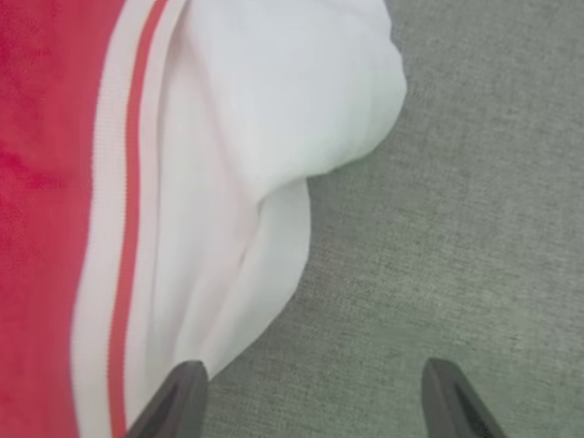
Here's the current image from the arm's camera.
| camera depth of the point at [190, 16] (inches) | 5 |
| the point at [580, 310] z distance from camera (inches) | 6 |
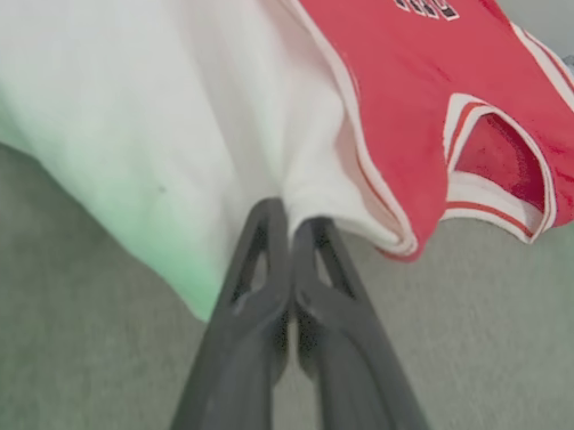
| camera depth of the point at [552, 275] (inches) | 15 |
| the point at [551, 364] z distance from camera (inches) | 13 |
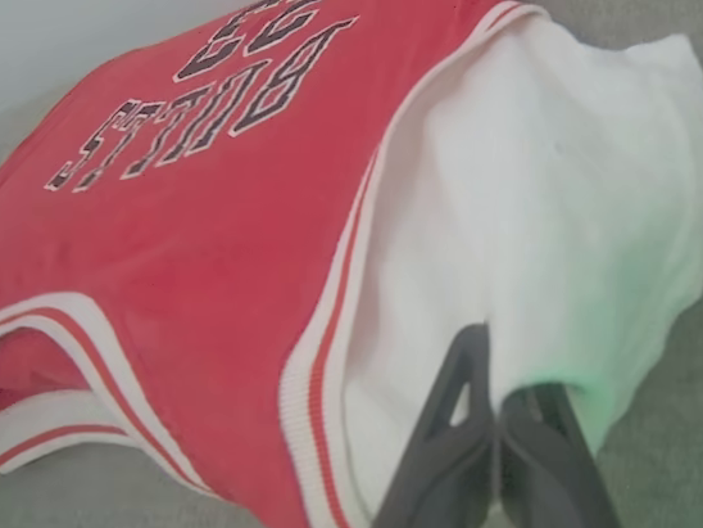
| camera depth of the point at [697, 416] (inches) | 6 |
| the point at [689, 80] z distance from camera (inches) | 7 |
